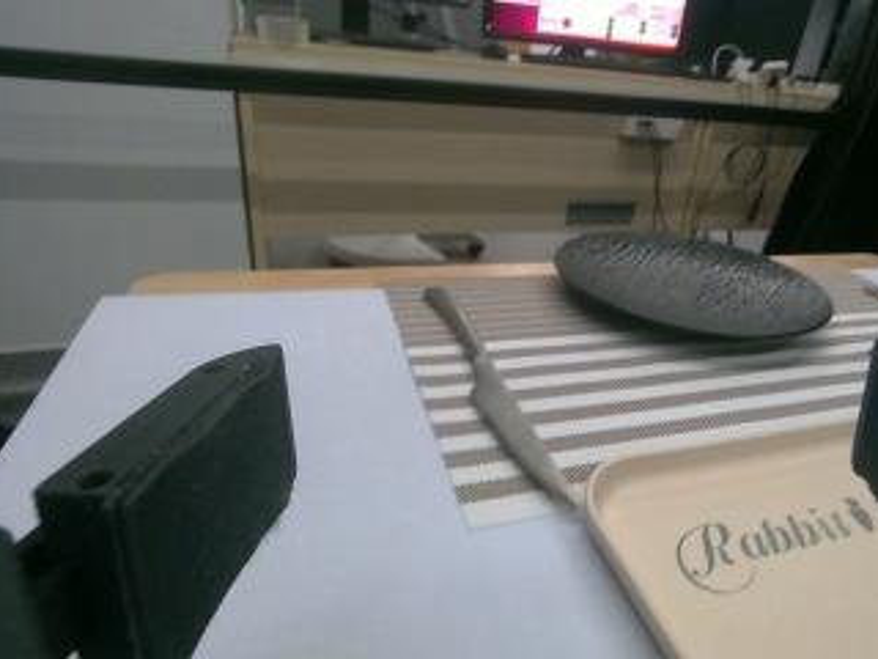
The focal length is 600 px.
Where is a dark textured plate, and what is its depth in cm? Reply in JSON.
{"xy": [701, 286], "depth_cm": 47.4}
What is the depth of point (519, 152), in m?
1.47
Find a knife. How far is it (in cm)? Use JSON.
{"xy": [495, 405], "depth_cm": 30.4}
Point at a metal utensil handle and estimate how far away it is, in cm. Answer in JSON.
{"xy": [440, 297], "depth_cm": 41.5}
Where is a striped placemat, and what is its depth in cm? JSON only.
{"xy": [624, 388], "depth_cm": 33.7}
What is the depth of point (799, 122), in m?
1.37
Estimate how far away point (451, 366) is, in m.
0.34
